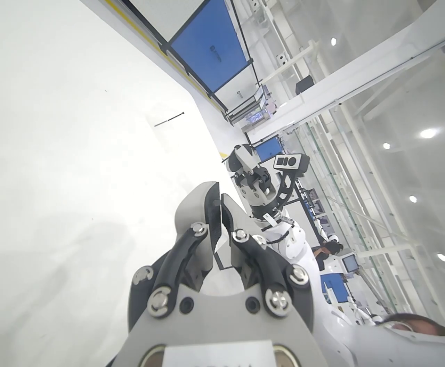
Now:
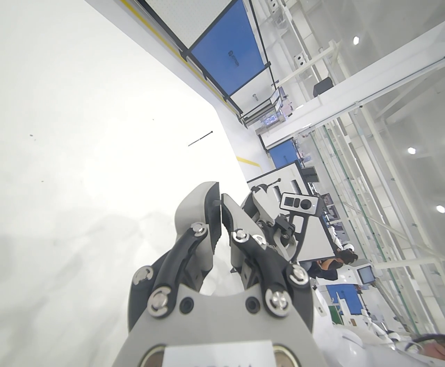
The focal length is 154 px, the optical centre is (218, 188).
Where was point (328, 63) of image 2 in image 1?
[308, 62]
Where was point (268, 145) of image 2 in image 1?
[254, 143]
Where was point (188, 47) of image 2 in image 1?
[168, 40]
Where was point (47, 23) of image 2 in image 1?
out of view
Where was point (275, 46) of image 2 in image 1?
[258, 45]
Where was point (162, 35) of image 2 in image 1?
[140, 27]
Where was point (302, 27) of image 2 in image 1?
[283, 27]
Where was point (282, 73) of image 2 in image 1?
[265, 71]
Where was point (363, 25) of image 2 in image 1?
[339, 27]
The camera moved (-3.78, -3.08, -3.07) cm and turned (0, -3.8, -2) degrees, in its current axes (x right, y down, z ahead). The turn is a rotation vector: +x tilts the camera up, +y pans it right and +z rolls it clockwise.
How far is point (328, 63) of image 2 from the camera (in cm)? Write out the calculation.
Same point in image 1: (308, 62)
Lens distortion: small
Without the rotation = (308, 62) rotated by (0, 3.8, 2) degrees = (327, 60)
Shift in y = 60 - 63 = -3 px, too small to triangulate
Depth by eye: about 325.8 cm
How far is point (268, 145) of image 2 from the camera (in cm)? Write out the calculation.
Same point in image 1: (254, 143)
Lens distortion: small
Without the rotation = (254, 143) rotated by (0, 3.8, 2) degrees = (267, 144)
Shift in x = 267 - 268 = -1 px, too small to triangulate
Depth by eye: about 332.7 cm
